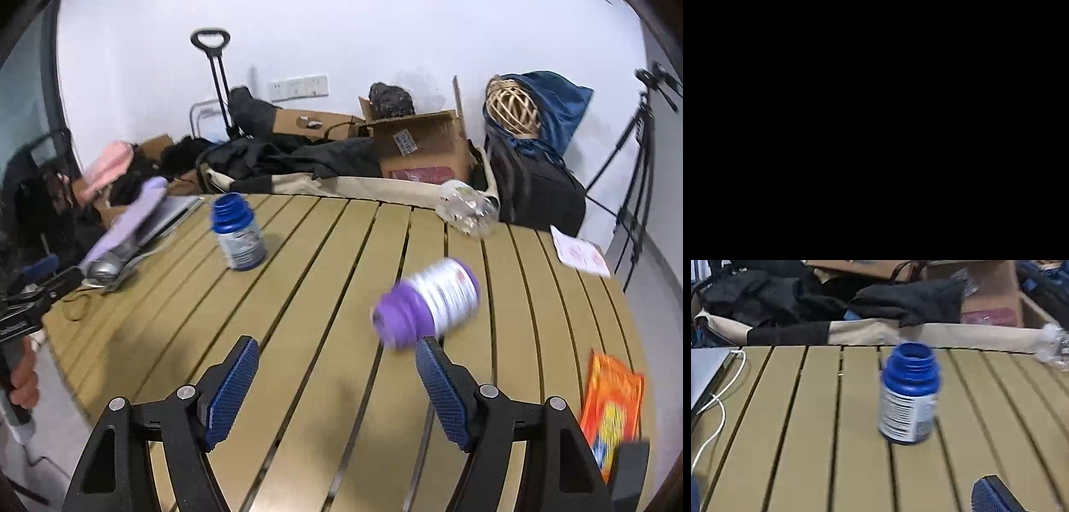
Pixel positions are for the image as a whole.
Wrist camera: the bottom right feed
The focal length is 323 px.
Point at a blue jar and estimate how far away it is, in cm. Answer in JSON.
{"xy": [909, 393], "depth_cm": 30.2}
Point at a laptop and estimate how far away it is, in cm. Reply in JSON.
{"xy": [703, 377], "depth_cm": 41.5}
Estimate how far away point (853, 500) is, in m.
0.280
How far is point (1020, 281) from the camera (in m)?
0.788
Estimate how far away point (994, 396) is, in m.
0.406
